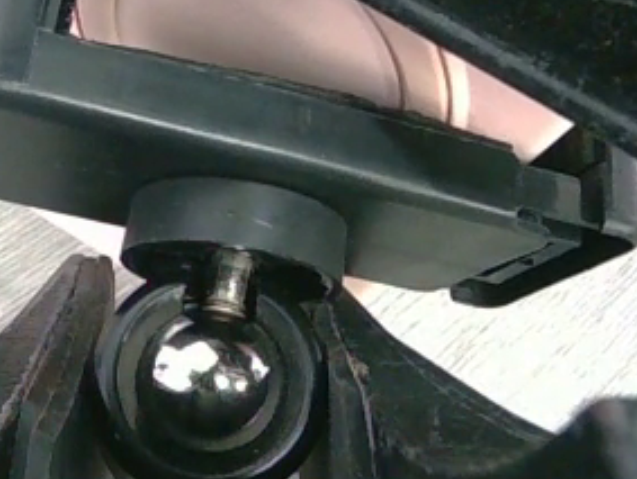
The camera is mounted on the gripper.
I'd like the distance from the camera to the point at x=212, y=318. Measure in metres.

0.100

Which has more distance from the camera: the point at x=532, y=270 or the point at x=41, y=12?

point at x=532, y=270

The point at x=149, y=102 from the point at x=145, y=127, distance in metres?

0.003

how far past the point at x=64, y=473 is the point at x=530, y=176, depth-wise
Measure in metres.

0.021

